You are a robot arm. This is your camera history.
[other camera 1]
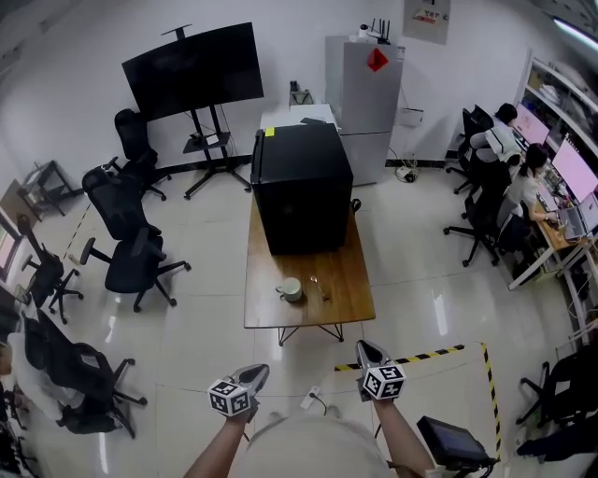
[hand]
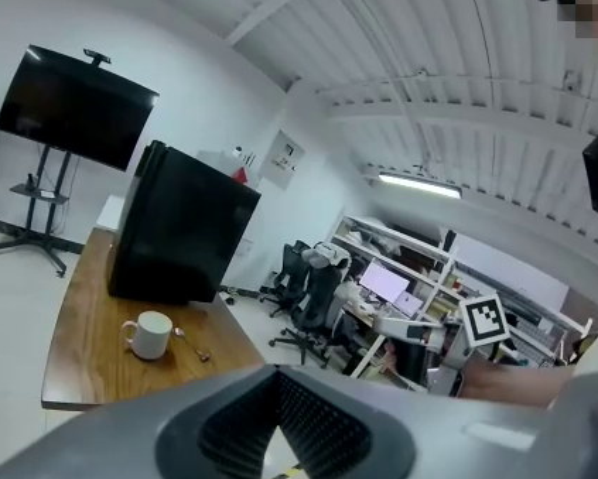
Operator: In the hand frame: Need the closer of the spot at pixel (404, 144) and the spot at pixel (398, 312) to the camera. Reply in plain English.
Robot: That would be the spot at pixel (398, 312).
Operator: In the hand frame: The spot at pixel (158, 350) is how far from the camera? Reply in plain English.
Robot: It's 0.38 m away.
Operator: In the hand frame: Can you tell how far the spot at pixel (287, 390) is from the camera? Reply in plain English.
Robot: Approximately 0.09 m.
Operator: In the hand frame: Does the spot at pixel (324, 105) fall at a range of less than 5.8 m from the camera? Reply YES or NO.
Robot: YES
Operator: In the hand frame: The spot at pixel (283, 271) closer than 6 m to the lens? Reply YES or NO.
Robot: YES
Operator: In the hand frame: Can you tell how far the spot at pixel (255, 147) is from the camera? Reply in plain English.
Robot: The camera is 2.36 m from the spot at pixel (255, 147).
